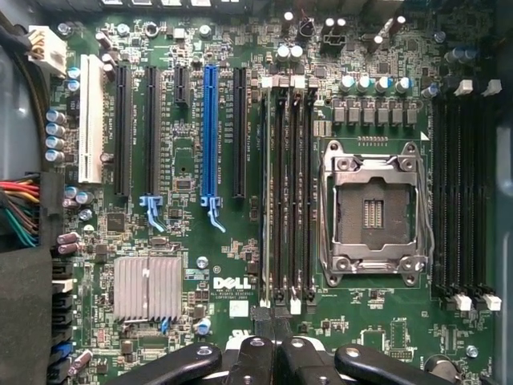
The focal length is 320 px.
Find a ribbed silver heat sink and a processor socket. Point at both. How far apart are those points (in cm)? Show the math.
Ribbed silver heat sink: pixel (146, 287), depth ≈ 21.5 cm
Processor socket: pixel (373, 210), depth ≈ 22.5 cm
Difference in the image plane ≈ 16.7 cm
Depth difference = 22.5 - 21.5 = 1.0 cm
Straight-line distance = √(difference in the image plane² + depth difference²) = √(16.7² + 1.0²) = 16.7 cm
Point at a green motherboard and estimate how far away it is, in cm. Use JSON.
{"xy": [185, 241], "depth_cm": 22.4}
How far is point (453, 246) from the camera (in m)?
0.223
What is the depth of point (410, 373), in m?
0.088
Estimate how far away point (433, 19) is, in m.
0.230
